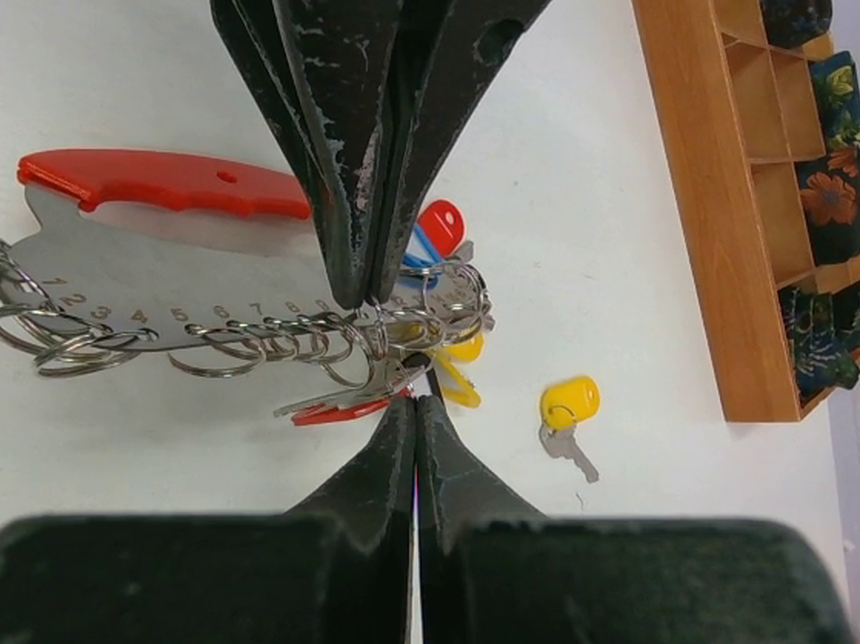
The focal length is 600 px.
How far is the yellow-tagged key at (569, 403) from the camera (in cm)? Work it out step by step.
True size ≈ 2.1 cm
Endpoints: (563, 383), (576, 423)
Size in the image = sqrt((576 - 563)^2 + (423 - 383)^2) = 42 px
Depth = focal length * true size / size in the image = 600 * 2.1 / 42 = 30.0 cm
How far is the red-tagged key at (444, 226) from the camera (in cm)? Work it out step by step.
True size ≈ 2.2 cm
Endpoints: (430, 205), (458, 246)
Size in the image = sqrt((458 - 430)^2 + (246 - 205)^2) = 50 px
Depth = focal length * true size / size in the image = 600 * 2.2 / 50 = 26.4 cm
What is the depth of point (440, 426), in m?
0.12
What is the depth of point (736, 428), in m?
0.43
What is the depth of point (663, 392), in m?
0.38
